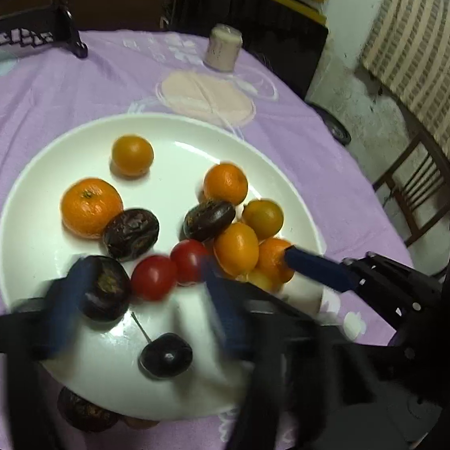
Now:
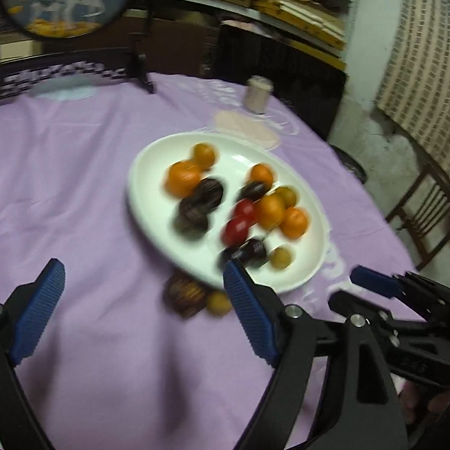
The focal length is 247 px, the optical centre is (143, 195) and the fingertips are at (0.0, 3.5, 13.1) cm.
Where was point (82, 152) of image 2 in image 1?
out of view
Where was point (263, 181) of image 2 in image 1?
[229, 197]
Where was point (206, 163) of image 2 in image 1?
[135, 167]
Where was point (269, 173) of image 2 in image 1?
[239, 179]
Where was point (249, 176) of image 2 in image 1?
[207, 189]
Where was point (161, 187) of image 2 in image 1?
[58, 222]
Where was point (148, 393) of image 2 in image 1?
out of view
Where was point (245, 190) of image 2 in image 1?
[199, 219]
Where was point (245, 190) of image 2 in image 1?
[199, 218]
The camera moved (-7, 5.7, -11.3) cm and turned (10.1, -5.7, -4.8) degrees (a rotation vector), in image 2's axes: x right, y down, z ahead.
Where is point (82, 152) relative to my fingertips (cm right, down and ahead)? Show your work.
Same point in image 1: out of view, so can't triangulate
Estimated depth ~ 34.3 cm
Right of the camera ~ -8.7 cm
Down from the camera ~ -6.1 cm
From the fingertips = (right, down, depth) - fingertips = (-8.7, -6.1, 34.3) - (0.0, 3.5, 13.1) = (-8.7, -9.6, 21.2) cm
Is that point where the fingertips would close? no
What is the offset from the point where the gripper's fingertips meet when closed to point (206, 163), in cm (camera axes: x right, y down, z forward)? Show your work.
Same point in image 1: (135, 167)
Lens distortion: small
Corrected for the turn = (135, 167) rotated by (-10.1, 5.7, 4.8) degrees = (160, 211)
Shift in y = 211 - 163 = 48 px
Pixels from centre = 211 - 195 = 16 px
Depth = (focal length * move down - pixels from centre * move ahead) / shift = (247 * 5.7 - 16 * (-11.3)) / 48 = (1407.9 - (-180.8)) / 48 = 1588.7 / 48 = 33.1 cm
Right of the camera ~ 8.8 cm
Down from the camera ~ -4.4 cm
From the fingertips = (right, down, depth) - fingertips = (8.8, -4.4, 33.1) - (0.0, 3.5, 13.1) = (8.8, -7.9, 20.0) cm
Is that point where the fingertips would close? no
